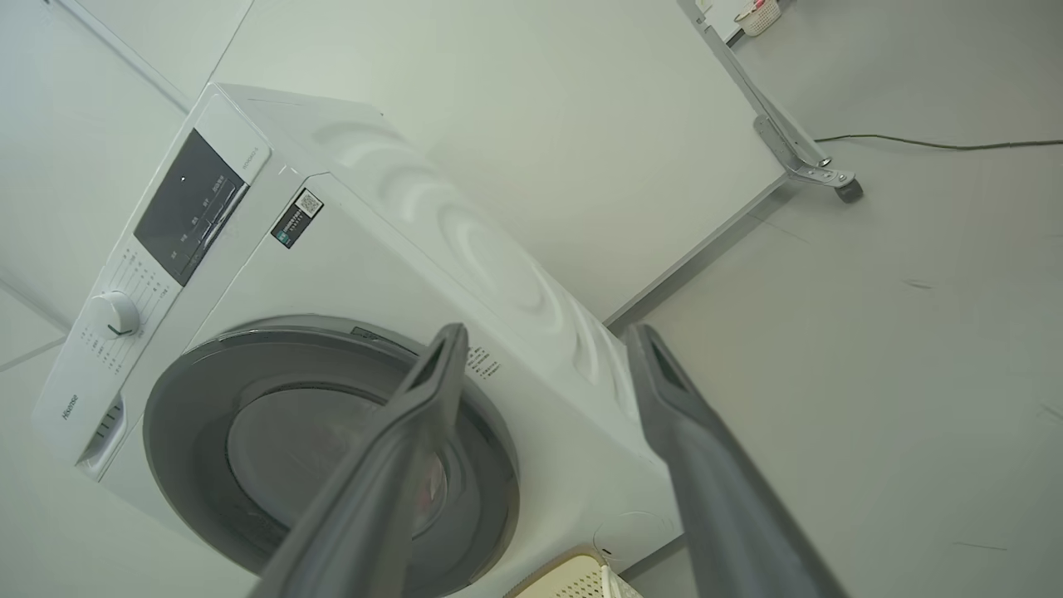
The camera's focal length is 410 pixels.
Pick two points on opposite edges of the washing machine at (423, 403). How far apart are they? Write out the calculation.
Actual size ≈ 79.3 cm
Endpoints: (123, 233), (666, 542)
Apparent size = √((666 - 123)² + (542 - 233)²) = 625 px
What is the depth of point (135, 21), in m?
0.760
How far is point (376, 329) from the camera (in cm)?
45.6
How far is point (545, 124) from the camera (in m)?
0.911
